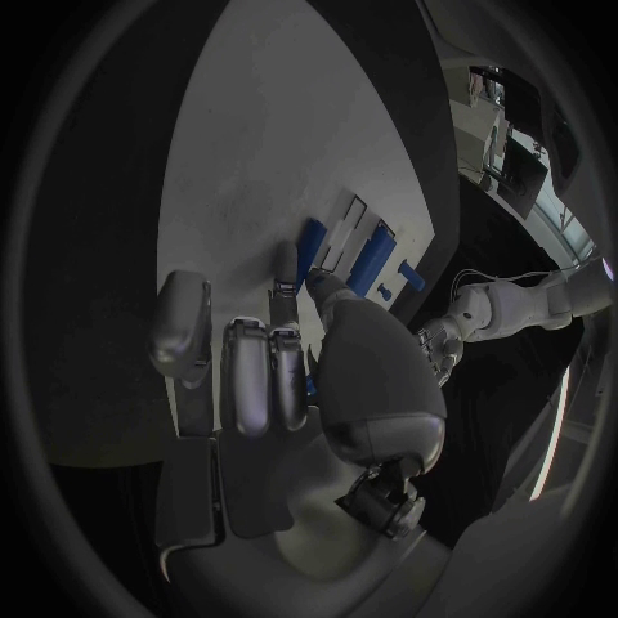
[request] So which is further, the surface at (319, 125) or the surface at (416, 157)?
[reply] the surface at (416, 157)
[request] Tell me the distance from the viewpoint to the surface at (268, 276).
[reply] 0.134 m
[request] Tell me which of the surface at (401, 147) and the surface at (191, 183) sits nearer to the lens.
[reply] the surface at (191, 183)
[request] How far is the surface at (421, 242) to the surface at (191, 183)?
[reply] 0.335 m
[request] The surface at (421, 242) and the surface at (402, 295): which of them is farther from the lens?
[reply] the surface at (402, 295)
